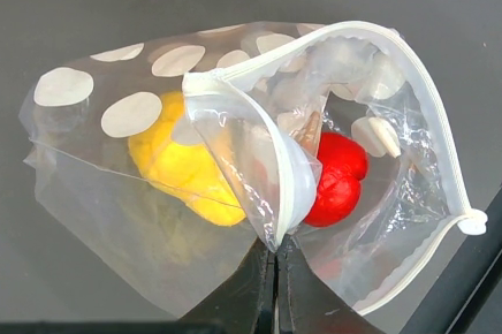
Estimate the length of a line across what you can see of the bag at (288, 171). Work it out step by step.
True size ~ 25.1 cm
Edge pixels: (53, 215), (451, 141)
Apparent size = sqrt((451 - 53)**2 + (215 - 141)**2) = 405 px
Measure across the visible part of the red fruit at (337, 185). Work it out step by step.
True size ~ 5.4 cm
Edge pixels: (330, 224), (347, 138)
Apparent size = sqrt((347 - 330)**2 + (224 - 138)**2) = 88 px
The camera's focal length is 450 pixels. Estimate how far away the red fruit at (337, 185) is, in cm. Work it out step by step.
Distance = focal length * true size / apparent size = 450 * 5.4 / 88 = 27.6 cm
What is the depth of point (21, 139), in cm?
29.7
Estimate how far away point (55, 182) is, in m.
0.295
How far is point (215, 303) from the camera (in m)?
0.092
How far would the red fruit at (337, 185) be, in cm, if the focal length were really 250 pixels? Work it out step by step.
Distance = focal length * true size / apparent size = 250 * 5.4 / 88 = 15.3 cm
